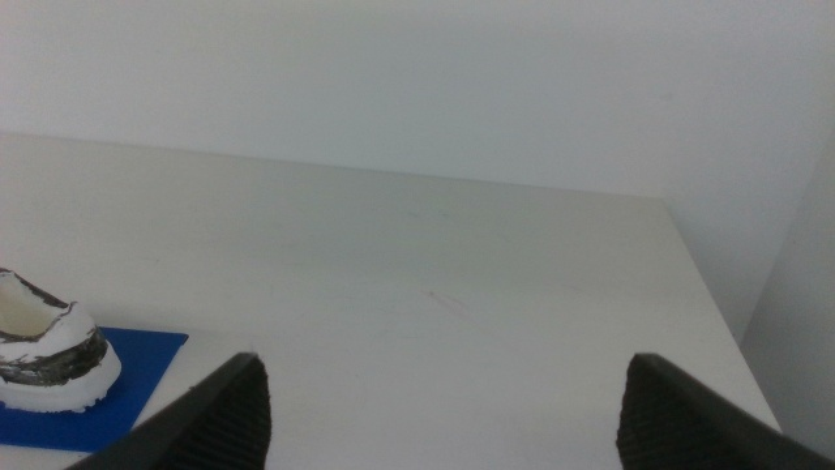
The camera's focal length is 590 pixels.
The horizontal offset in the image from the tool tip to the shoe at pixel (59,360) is 0.207 m left.
